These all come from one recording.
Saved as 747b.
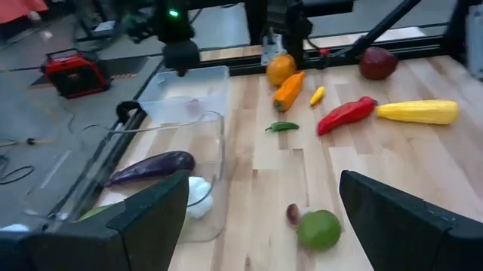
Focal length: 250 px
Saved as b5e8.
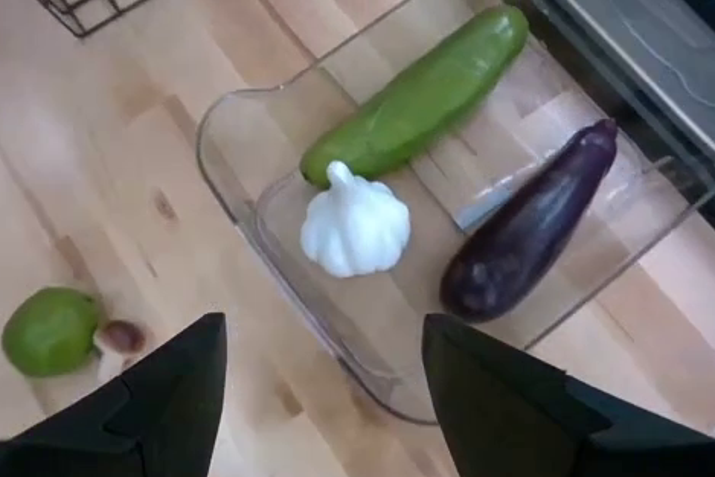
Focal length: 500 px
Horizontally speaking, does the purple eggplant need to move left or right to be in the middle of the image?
left

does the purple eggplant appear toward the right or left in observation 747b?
left

